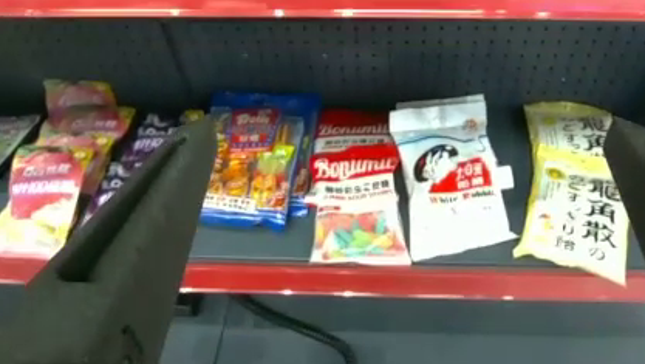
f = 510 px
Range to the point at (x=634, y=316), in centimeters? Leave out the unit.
96.0
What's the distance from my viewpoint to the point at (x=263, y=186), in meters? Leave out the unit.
0.702
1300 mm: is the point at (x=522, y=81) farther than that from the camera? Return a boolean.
false
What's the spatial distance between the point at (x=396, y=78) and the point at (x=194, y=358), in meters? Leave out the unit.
0.648
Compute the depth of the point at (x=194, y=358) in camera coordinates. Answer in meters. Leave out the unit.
1.006
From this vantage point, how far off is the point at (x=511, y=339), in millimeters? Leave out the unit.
962
